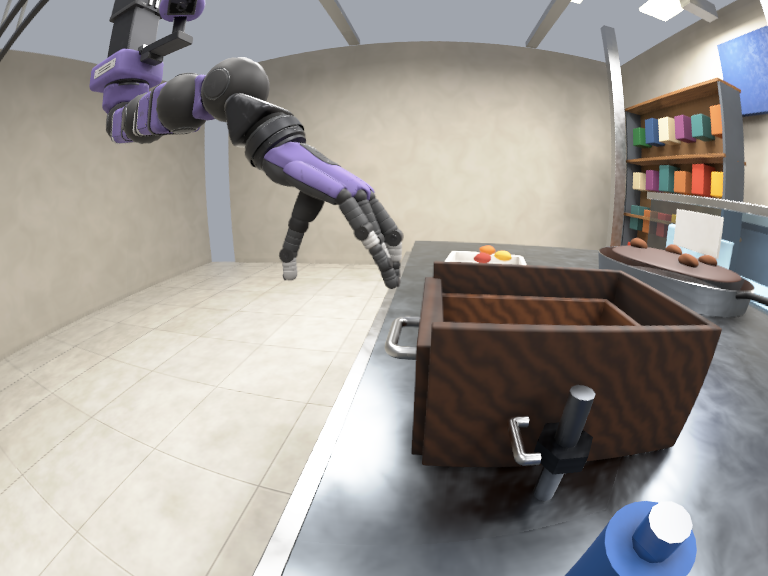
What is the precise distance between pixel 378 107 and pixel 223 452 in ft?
14.310

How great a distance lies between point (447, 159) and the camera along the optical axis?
4157mm

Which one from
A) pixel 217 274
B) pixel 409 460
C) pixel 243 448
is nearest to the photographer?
pixel 409 460

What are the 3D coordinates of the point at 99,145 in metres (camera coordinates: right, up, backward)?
(-3.369, 1.687, -2.579)

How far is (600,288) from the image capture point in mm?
361

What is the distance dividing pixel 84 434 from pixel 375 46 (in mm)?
5223

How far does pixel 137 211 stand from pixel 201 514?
13.348 ft

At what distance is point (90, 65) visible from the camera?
205.4cm

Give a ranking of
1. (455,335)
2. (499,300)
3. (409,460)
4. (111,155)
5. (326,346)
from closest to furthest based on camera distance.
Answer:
(455,335), (409,460), (499,300), (326,346), (111,155)

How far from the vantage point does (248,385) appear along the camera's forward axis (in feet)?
5.809

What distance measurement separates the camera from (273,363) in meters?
2.034

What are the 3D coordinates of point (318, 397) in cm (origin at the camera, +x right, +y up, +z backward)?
(-35.7, -59.7, -169.6)

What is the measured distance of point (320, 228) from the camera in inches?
185.35

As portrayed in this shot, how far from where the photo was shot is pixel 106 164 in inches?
108.46

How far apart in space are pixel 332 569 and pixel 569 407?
0.182 metres

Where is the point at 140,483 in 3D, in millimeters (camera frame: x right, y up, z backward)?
(-1036, -831, -945)

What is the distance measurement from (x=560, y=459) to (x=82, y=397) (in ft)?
8.056

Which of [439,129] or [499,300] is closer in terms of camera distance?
[499,300]

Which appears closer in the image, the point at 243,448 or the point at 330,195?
the point at 330,195

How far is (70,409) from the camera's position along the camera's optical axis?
125.0 cm

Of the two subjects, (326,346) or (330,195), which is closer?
(330,195)

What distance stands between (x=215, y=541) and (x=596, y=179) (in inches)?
210.91

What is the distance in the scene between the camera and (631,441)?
21.1 centimetres
